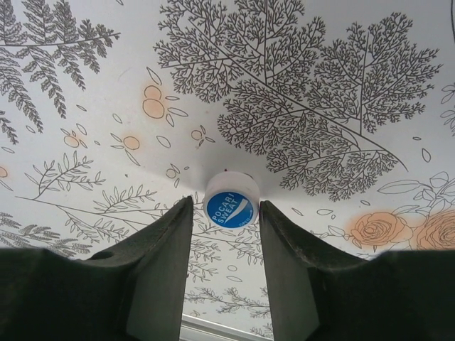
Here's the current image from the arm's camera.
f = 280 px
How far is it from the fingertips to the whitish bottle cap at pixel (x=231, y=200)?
15mm
